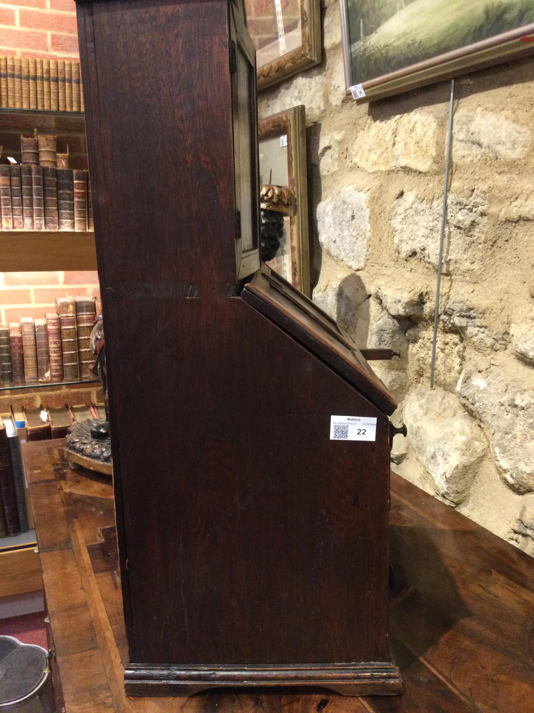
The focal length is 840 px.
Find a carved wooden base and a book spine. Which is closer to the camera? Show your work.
Carved wooden base: at (263, 676), depth ≈ 104.2 cm
Book spine: at (18, 483), depth ≈ 203.3 cm
Depths: 104.2 < 203.3
Closer to the camera: carved wooden base
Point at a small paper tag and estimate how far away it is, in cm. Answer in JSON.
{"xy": [352, 428], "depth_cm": 100.6}
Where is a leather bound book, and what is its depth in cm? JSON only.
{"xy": [68, 337], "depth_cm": 208.9}
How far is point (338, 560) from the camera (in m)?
1.029
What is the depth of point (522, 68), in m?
1.243
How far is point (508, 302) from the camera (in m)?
1.307
